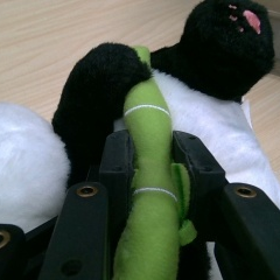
Please report the distance between the lens and the bamboo stalk at (148, 175).
[A] 4.6 centimeters [B] 17.9 centimeters [C] 9.1 centimeters
Answer: [C]
Please report the distance between the lens and the spot at (50, 56).
[A] 26.3 centimeters [B] 5.9 centimeters [C] 12.4 centimeters
Answer: [A]
Please report the distance between the lens and the spot at (142, 229).
[A] 7.5 centimeters [B] 11.5 centimeters [C] 4.9 centimeters
Answer: [A]
Please report the distance between the lens and the spot at (132, 225).
[A] 0.7 centimeters [B] 3.5 centimeters [C] 1.6 centimeters [D] 7.7 centimeters
Answer: [D]
Please report the distance between the lens and the spot at (188, 238).
[A] 8.2 centimeters [B] 4.2 centimeters
Answer: [A]
Please report the distance between the lens and the spot at (108, 25).
[A] 30.1 centimeters [B] 18.0 centimeters
Answer: [A]
Need the closer of the spot at (265, 134) and the spot at (169, 230) to the camera.
[A] the spot at (169, 230) [B] the spot at (265, 134)
Answer: [A]
Work out how far the spot at (265, 134) is from the spot at (188, 238).
[A] 72.4 centimeters [B] 10.2 centimeters [C] 37.7 centimeters [D] 19.6 centimeters
Answer: [D]
